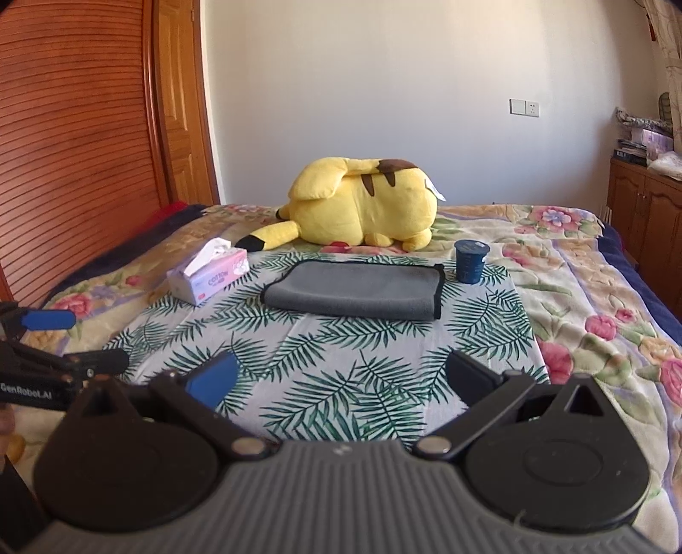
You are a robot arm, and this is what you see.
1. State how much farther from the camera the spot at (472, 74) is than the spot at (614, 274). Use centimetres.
72.2 centimeters
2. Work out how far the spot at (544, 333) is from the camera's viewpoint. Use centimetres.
43.1 centimeters
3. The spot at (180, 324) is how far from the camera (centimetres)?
47.7 centimeters
